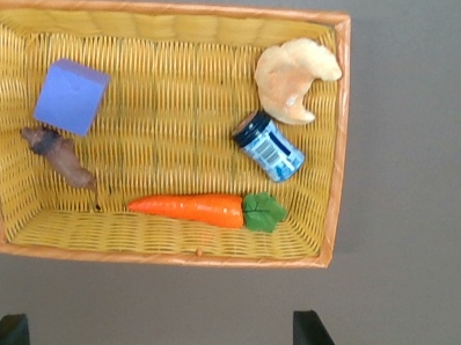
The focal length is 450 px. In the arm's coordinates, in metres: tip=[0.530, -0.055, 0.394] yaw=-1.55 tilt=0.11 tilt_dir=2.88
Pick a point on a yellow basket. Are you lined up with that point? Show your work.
Yellow basket: pixel (155, 9)
Going straight down, the gripper lands at: (190, 133)
Error right in the image ≈ -0.032 m
Error up in the image ≈ 0.139 m
Image right, in the arm's axes = (cos(yaw), sin(yaw)) = (cos(-1.55), sin(-1.55)) = (0.021, -1.000)
Image up, in the arm's axes = (-sin(yaw), cos(yaw)) = (1.000, 0.021)
Move = error right × image right + error up × image up = -0.032 × (0.021, -1.000) + 0.139 × (1.000, 0.021) = (0.138, 0.035) m
Goal = tip + move = (0.530, -0.055) + (0.138, 0.035) = (0.668, -0.020) m
Distance to move = √(0.138² + 0.035²) = 0.142 m
Lined up (within 0.02 m)? 0.142 ≥ 0.02, so no
